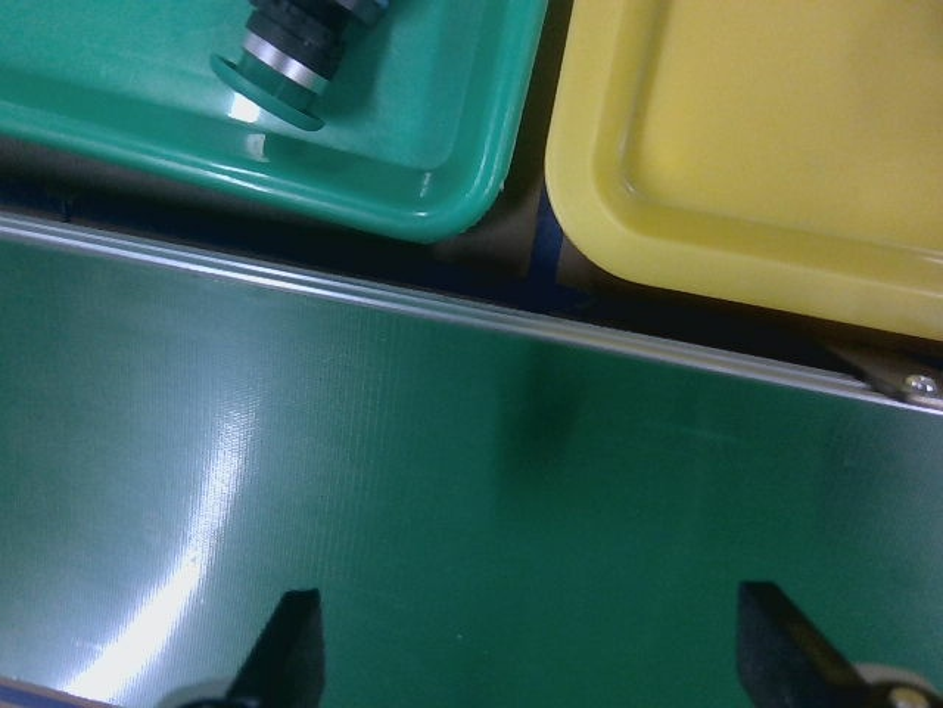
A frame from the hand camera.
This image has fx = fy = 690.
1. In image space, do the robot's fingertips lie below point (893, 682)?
no
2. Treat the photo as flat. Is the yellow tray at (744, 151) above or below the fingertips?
above
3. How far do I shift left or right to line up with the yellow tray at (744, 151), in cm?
7.5 right
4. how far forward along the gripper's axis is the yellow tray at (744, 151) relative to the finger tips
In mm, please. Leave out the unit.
75
